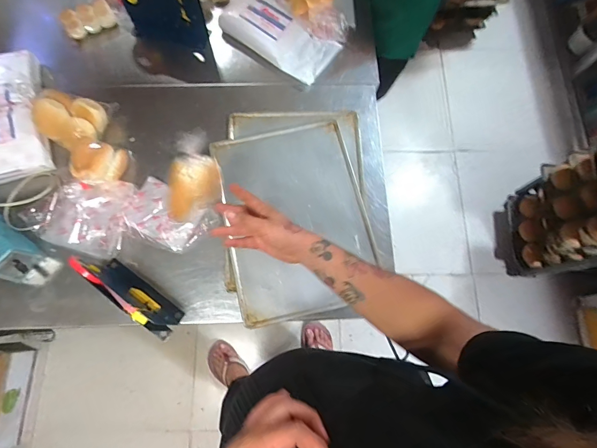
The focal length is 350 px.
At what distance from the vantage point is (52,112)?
77.3 centimetres

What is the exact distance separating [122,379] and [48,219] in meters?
0.849

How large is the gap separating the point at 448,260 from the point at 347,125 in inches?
34.85

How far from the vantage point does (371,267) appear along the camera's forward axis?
0.525 m

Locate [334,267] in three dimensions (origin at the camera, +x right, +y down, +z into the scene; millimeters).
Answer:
(53, 65, 519)

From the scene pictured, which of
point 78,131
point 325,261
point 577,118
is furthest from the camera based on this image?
point 577,118

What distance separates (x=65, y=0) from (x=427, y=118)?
151.6 centimetres

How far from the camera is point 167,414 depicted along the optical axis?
131.6 cm

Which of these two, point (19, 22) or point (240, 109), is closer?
point (240, 109)

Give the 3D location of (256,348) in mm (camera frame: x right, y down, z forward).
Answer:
(-169, 493, 1388)

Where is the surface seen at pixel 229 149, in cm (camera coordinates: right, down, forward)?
(-16.8, -18.0, 84.3)

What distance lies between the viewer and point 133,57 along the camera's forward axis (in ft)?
3.076

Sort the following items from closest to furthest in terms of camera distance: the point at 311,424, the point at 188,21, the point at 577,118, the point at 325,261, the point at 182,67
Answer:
the point at 311,424 → the point at 325,261 → the point at 188,21 → the point at 182,67 → the point at 577,118

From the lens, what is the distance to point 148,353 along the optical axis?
4.479 ft

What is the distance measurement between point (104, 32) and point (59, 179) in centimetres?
42.0

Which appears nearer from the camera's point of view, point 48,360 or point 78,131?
point 78,131

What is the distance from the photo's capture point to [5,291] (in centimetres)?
77.7

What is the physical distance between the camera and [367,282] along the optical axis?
504mm

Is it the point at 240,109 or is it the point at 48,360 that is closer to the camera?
the point at 240,109

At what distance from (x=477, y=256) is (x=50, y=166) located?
59.05 inches

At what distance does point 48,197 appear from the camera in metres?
0.784

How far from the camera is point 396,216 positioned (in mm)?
1567

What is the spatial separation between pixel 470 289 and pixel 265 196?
1073mm
